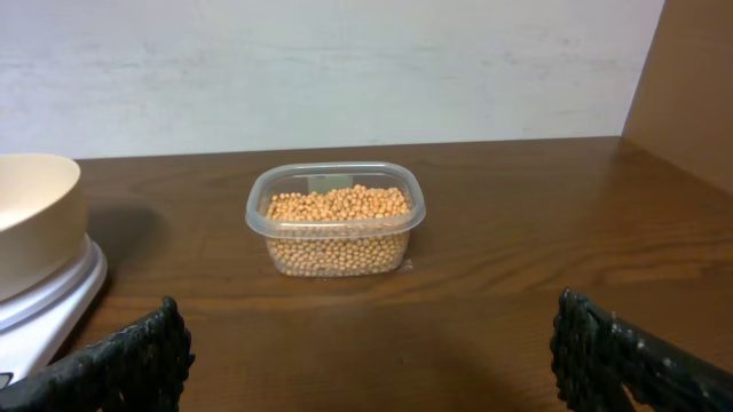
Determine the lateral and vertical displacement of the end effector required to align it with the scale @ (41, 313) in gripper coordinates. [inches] Left: 9.7 inches and down: 4.8 inches
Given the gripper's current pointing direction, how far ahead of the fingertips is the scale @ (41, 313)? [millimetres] 148 millimetres
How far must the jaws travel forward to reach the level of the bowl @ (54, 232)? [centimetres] 16.8 centimetres
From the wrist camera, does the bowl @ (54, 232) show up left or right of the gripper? Left
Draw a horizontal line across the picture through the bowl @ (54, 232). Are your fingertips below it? Yes
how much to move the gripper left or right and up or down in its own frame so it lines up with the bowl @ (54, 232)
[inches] Left: 9.2 inches and down: 2.5 inches
